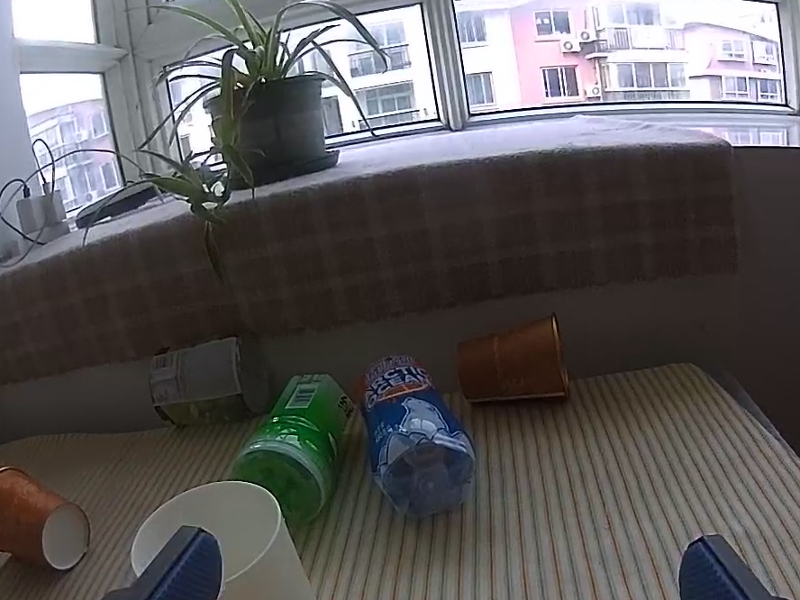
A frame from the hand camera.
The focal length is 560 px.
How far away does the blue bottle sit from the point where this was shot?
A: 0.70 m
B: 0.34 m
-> B
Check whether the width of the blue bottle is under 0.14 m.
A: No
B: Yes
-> B
